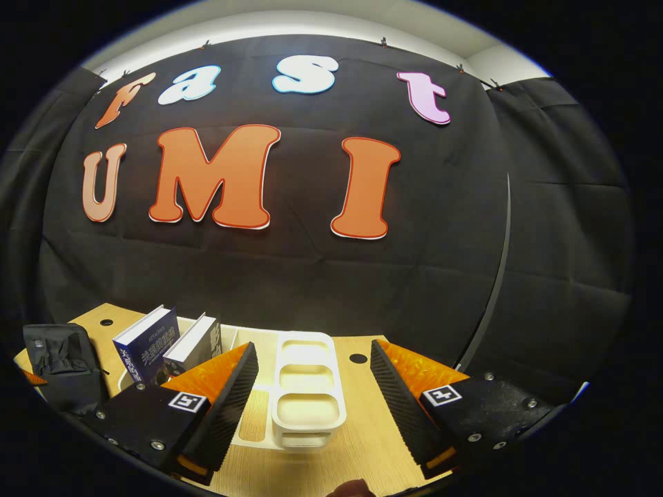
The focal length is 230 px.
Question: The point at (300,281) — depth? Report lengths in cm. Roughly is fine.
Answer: 61 cm

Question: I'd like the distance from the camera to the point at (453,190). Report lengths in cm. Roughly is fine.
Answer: 62 cm

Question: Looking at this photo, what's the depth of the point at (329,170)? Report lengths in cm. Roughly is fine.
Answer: 54 cm

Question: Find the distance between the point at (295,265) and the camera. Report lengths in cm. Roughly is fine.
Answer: 59 cm

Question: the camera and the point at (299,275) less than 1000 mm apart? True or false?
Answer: true

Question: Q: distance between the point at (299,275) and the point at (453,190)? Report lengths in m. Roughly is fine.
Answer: 0.57 m

